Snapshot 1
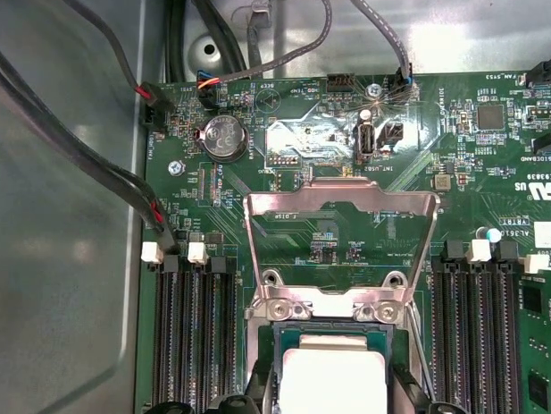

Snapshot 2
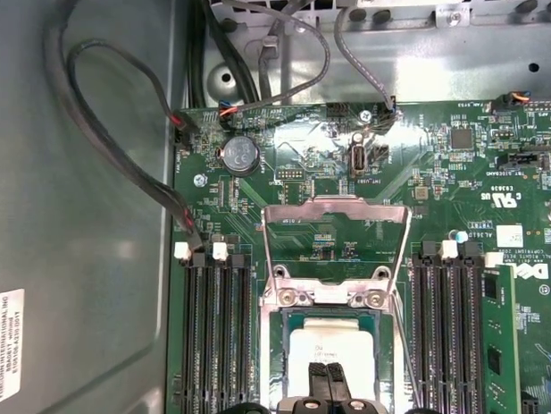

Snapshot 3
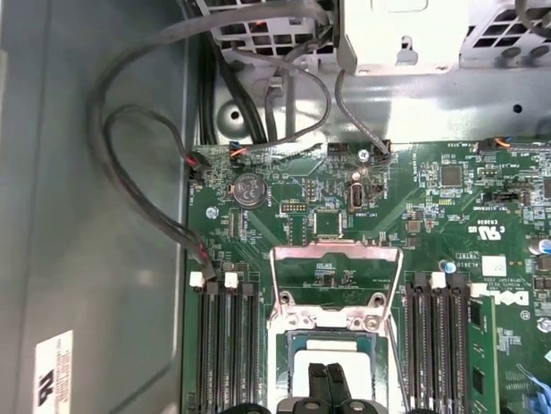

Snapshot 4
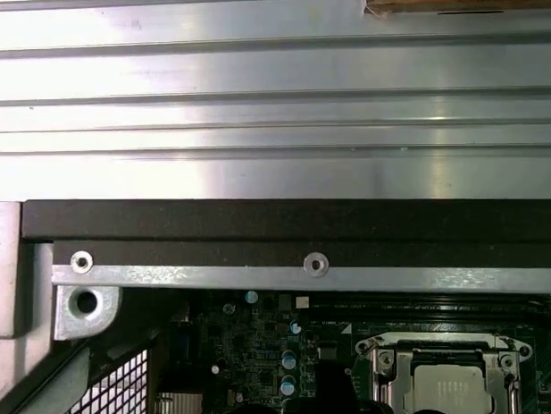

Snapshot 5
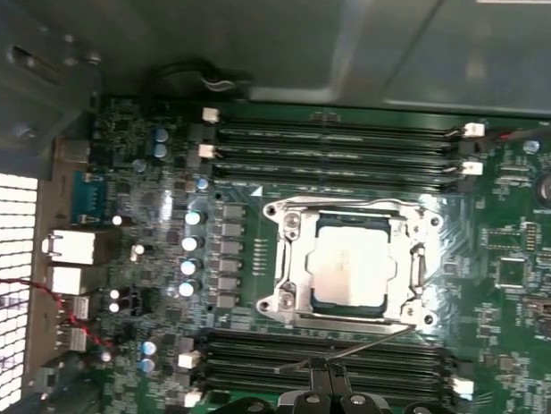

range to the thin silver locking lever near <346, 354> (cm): 20
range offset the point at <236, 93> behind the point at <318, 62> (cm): 4
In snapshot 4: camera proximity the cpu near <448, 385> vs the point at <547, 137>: cpu near <448, 385>
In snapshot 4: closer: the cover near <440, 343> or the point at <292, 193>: cover near <440, 343>
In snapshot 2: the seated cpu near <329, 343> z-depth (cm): 18
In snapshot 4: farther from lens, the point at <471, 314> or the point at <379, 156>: point at <379, 156>
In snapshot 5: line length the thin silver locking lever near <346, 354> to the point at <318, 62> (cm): 15
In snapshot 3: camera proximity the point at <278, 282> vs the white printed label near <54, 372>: white printed label near <54, 372>
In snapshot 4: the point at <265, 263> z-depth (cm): 7
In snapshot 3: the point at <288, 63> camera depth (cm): 23
